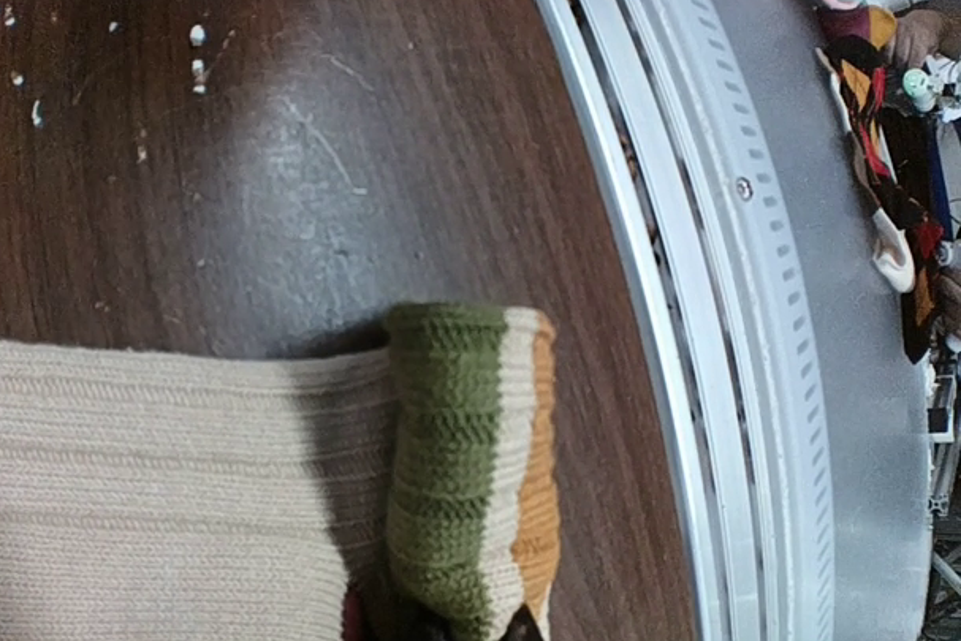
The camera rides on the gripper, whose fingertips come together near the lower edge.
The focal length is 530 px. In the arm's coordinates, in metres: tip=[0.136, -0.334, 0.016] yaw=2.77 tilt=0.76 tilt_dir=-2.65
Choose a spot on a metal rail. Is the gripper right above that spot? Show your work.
Metal rail: at (710, 350)
Going straight down, the gripper lands at: (438, 603)
Offset right in the picture ≈ 0.104 m
Offset up in the picture ≈ 0.063 m
Picture right, in the arm's axes = (cos(yaw), sin(yaw)) = (cos(2.77), sin(2.77)) = (-0.932, 0.363)
Picture up, in the arm's axes = (-sin(yaw), cos(yaw)) = (-0.363, -0.932)
Move = offset right × picture right + offset up × picture up = 0.104 × (-0.932, 0.363) + 0.063 × (-0.363, -0.932) = (-0.120, -0.021) m
Goal = tip + move = (0.136, -0.334) + (-0.120, -0.021) = (0.016, -0.355) m
Distance to move = √((-0.120)² + (-0.021)²) = 0.122 m
Lined up (within 0.02 m)? 0.122 ≥ 0.02, so no
